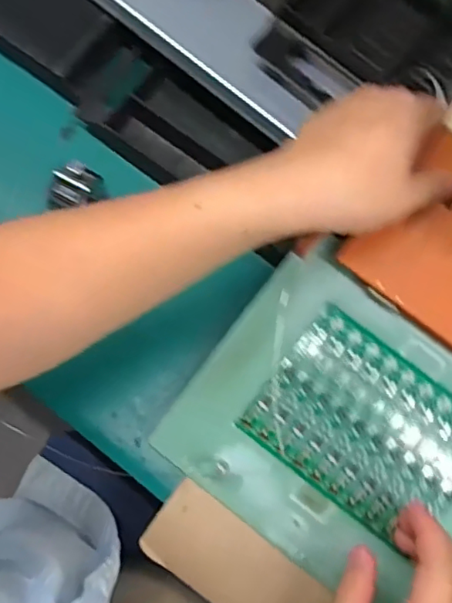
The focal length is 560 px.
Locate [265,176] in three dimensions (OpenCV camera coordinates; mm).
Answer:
(24, -71, 357)

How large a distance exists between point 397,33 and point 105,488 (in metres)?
0.489

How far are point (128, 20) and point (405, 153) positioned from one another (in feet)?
0.890

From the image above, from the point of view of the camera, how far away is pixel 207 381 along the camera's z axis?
444 mm

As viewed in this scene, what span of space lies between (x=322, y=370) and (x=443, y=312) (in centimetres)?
9.8

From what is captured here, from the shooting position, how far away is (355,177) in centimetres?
36.1

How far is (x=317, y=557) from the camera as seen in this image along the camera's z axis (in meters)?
0.399

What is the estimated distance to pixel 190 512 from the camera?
417 mm

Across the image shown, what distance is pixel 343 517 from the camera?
1.348ft

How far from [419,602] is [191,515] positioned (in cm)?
17.4

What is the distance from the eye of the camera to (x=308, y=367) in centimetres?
43.7

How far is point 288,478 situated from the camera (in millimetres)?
422

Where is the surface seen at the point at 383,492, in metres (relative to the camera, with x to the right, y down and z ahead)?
(0.120, 0.149, 0.414)

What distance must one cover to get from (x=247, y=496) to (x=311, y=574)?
74 millimetres

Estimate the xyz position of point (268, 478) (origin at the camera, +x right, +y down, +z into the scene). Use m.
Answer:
(0.033, 0.141, 0.423)

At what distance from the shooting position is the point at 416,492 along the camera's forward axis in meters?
0.412

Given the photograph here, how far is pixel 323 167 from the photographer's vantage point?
359 mm
